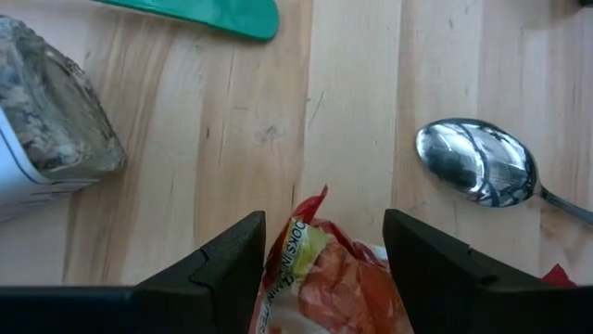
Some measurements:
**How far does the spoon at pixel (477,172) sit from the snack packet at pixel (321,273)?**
98 mm.

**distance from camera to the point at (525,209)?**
156 mm.

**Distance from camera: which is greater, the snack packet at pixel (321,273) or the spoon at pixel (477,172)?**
The spoon.

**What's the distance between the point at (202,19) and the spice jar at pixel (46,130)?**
66 mm.

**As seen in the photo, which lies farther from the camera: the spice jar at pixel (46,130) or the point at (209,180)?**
The point at (209,180).

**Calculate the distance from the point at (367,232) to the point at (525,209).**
91 mm.

